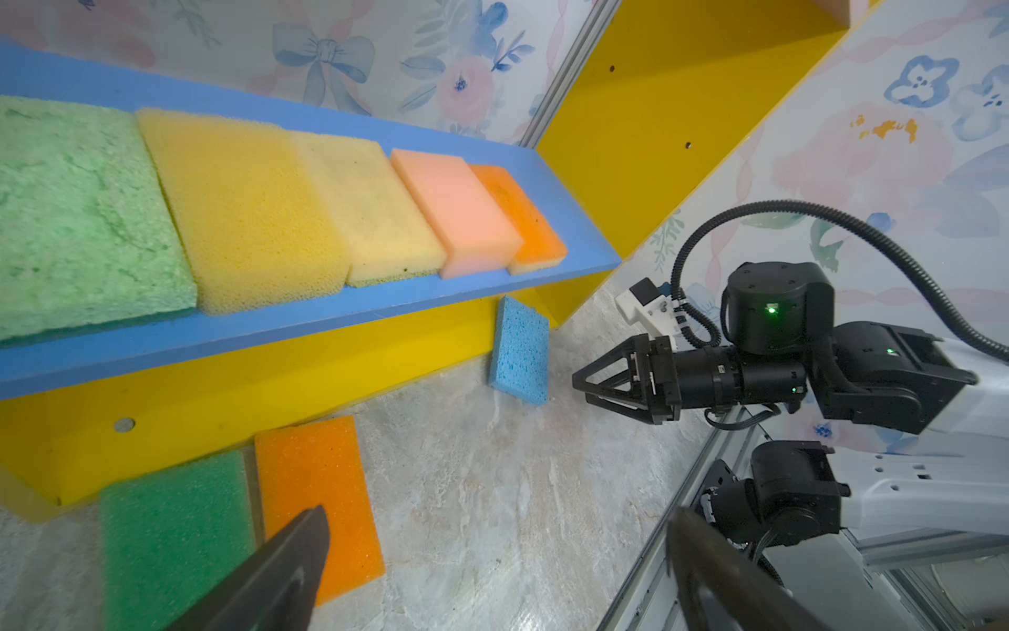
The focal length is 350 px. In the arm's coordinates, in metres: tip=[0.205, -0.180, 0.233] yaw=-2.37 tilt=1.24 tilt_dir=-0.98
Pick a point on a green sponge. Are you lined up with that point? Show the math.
Green sponge: at (175, 535)
Going straight down, the gripper lands at: (339, 613)
Gap right in the image ~ -0.107 m
Gap up in the image ~ 0.030 m
Image right, in the arm's axes = (cos(yaw), sin(yaw)) = (cos(-2.37), sin(-2.37)) = (-0.717, -0.697)
Image up, in the arm's axes = (-sin(yaw), cos(yaw)) = (0.697, -0.717)
Move = gap right * image right + gap up * image up = -0.107 * (-0.717, -0.697) + 0.030 * (0.697, -0.717) = (0.098, 0.053) m
Target = tip + move = (0.205, -0.180) + (0.098, 0.053) = (0.303, -0.127) m
Length of the move = sqrt(0.098**2 + 0.053**2) = 0.111 m
Lined up (within 0.02 m)? 0.111 >= 0.02, so no
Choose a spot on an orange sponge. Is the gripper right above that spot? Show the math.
Orange sponge: at (317, 480)
Going straight down, the gripper lands at: (339, 613)
Gap right in the image ~ -0.039 m
Gap up in the image ~ 0.072 m
Image right, in the arm's axes = (cos(yaw), sin(yaw)) = (cos(-2.37), sin(-2.37)) = (-0.717, -0.697)
Image up, in the arm's axes = (-sin(yaw), cos(yaw)) = (0.697, -0.717)
Move = gap right * image right + gap up * image up = -0.039 * (-0.717, -0.697) + 0.072 * (0.697, -0.717) = (0.078, -0.024) m
Target = tip + move = (0.205, -0.180) + (0.078, -0.024) = (0.283, -0.204) m
Length of the move = sqrt(0.078**2 + (-0.024)**2) = 0.082 m
Lined up (within 0.02 m)? 0.082 >= 0.02, so no
